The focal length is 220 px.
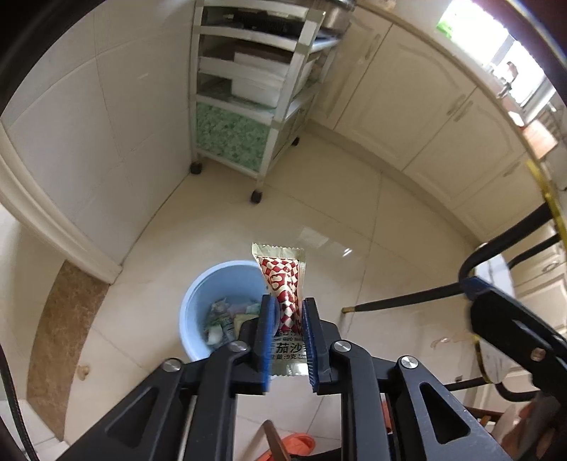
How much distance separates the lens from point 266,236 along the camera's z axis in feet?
2.50

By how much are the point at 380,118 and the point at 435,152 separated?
1.006ft

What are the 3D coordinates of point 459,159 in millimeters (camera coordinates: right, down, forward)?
(806, -405, 752)

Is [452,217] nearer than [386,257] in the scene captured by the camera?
No

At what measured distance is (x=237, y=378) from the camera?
66 mm

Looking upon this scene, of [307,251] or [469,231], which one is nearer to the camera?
[307,251]

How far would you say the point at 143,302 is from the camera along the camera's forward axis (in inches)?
22.87

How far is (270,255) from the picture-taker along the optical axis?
5.66 inches

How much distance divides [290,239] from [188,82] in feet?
2.00

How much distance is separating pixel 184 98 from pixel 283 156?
50.6cm

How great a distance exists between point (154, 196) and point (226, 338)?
0.51m

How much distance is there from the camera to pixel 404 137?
822 millimetres

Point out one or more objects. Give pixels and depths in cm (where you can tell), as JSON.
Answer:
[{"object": "orange slipper", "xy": [298, 447]}, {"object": "red-and-white checked ketchup sachet", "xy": [284, 279], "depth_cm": 13.3}, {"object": "light blue trash bin", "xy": [198, 305], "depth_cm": 48.9}, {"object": "white wheeled shelf cart", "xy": [255, 88], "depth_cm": 43.7}]

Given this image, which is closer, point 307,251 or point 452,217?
point 307,251

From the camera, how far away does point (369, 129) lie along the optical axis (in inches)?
34.25

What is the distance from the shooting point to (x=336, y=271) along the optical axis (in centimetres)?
77.4

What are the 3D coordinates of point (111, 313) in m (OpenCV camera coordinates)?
(-0.566, 0.216, 0.533)

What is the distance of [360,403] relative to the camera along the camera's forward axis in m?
0.05
